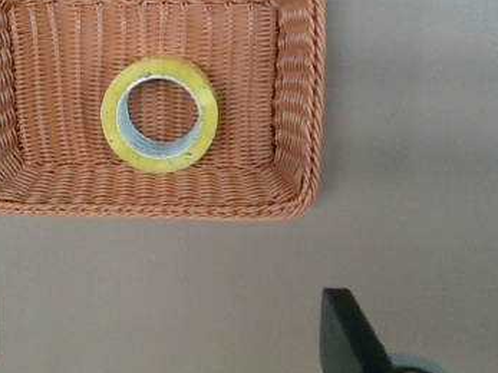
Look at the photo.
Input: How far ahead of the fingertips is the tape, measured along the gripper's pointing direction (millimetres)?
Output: Approximately 384 mm.
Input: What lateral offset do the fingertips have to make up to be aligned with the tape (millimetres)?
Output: Left: 34 mm.
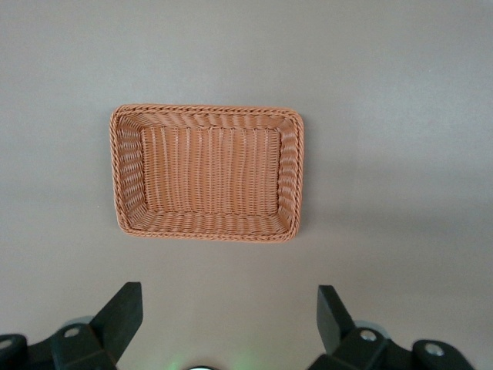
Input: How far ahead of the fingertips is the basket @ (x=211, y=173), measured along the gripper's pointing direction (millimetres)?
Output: Approximately 442 mm.
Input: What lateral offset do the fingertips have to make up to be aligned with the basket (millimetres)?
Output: Left: 66 mm.
